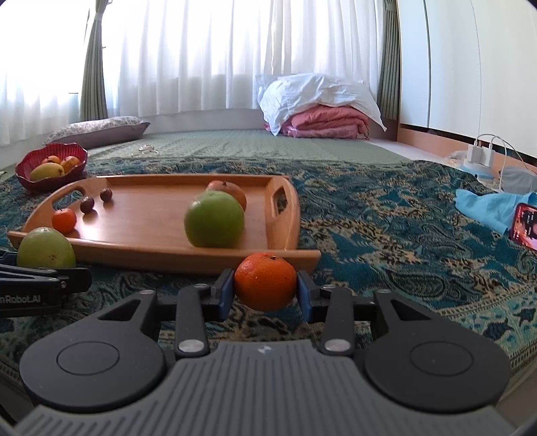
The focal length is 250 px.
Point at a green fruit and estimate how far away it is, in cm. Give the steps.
Location: (215, 217)
Opposite edges: (184, 219), (244, 219)
Size in the image = 244 − 184 = 60 px
Actual size ≈ 5.4 cm
Depth = focal length × actual size ÷ size in the image = 250 × 5.4 ÷ 60 = 22.5 cm
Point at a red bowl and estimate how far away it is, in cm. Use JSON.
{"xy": [58, 149], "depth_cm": 53.0}
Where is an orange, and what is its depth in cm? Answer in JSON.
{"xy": [265, 280], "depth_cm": 12.3}
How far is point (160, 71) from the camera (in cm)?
147.9
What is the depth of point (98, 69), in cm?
128.6
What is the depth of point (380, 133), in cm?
157.0
